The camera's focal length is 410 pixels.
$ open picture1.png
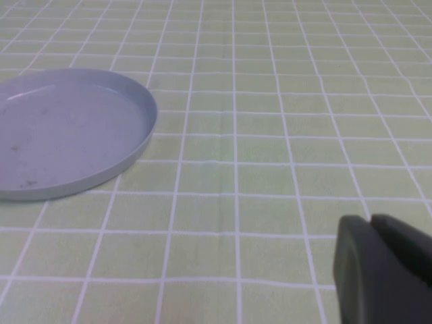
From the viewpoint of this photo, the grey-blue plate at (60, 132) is 16.6 in away.
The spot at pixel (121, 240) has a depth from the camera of 12.3 in.
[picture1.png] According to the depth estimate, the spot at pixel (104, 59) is 22.0 in from the camera.
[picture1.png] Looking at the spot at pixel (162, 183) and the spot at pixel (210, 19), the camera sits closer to the spot at pixel (162, 183).
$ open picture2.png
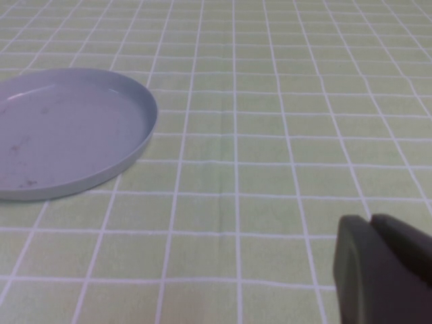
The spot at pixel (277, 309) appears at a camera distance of 10.6 in.
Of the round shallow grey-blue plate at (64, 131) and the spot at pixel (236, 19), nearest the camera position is the round shallow grey-blue plate at (64, 131).
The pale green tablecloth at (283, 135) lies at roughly 16.6 in from the camera.
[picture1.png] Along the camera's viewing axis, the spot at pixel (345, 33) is 25.1 in out.
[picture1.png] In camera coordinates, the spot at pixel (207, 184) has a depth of 14.2 in.
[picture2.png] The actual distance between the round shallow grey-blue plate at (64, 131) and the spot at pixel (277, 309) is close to 11.1 in.
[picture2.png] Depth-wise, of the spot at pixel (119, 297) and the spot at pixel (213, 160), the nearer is the spot at pixel (119, 297).
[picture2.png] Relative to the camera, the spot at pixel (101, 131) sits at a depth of 16.6 in.
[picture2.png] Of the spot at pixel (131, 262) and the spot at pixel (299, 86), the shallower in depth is the spot at pixel (131, 262).
